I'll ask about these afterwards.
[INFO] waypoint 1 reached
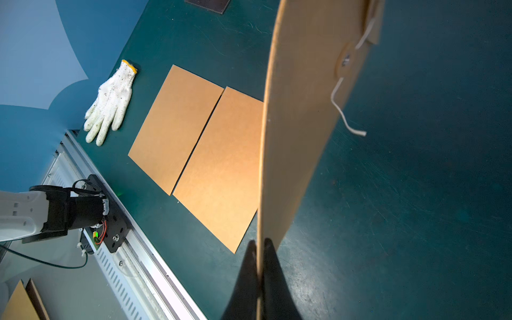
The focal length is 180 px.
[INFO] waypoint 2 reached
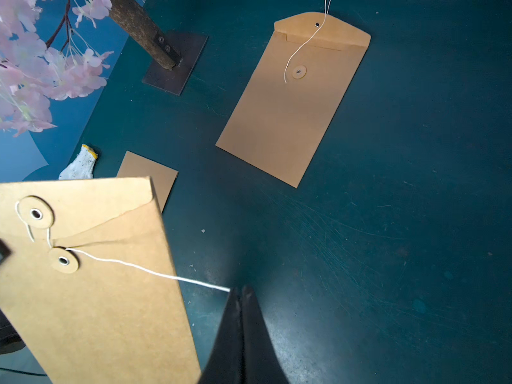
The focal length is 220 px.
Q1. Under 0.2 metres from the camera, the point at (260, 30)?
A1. no

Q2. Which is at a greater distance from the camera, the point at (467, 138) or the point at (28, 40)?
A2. point at (467, 138)

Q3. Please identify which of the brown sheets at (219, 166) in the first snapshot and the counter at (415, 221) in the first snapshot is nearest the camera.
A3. counter

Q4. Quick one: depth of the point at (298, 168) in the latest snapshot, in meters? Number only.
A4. 0.348

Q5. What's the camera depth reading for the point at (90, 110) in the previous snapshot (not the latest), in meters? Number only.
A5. 0.531

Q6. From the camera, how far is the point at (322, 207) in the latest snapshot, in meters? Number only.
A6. 0.328

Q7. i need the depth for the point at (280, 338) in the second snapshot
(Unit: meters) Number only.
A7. 0.316

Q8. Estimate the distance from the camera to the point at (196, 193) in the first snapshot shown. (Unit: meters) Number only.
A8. 0.351

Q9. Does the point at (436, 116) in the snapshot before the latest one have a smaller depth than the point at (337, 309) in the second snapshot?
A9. yes

